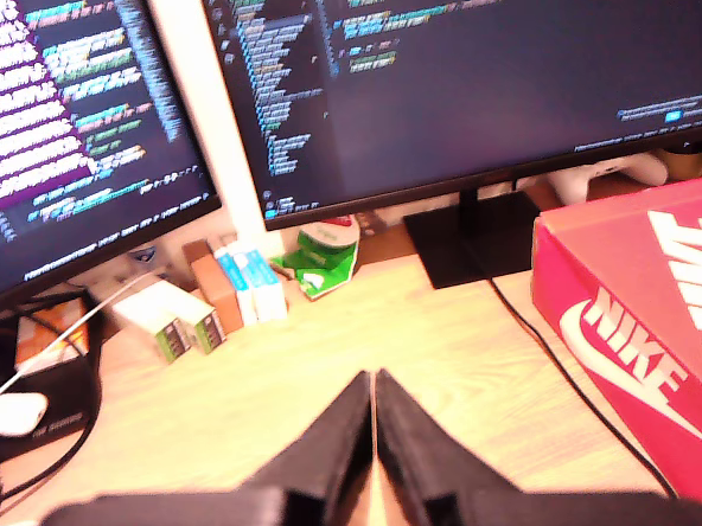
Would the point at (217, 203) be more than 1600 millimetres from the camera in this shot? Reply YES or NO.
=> NO
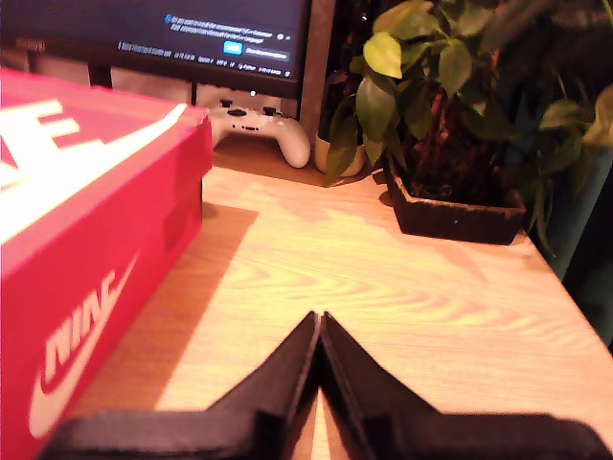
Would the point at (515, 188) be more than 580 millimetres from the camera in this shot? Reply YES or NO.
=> NO
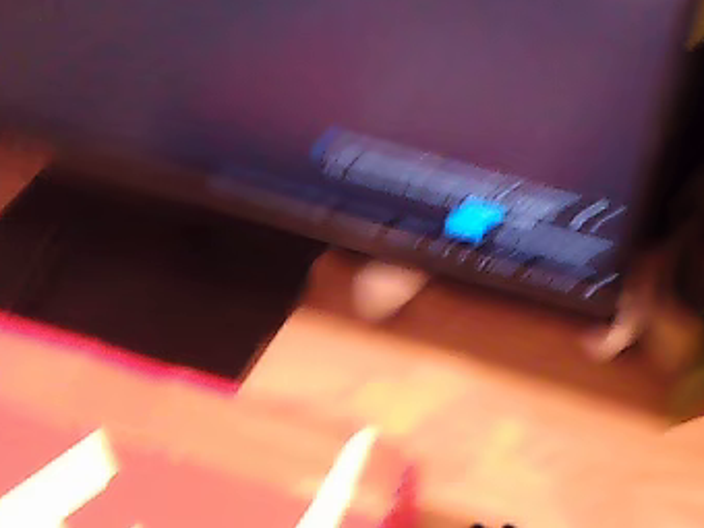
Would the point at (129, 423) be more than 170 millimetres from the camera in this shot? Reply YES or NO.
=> YES
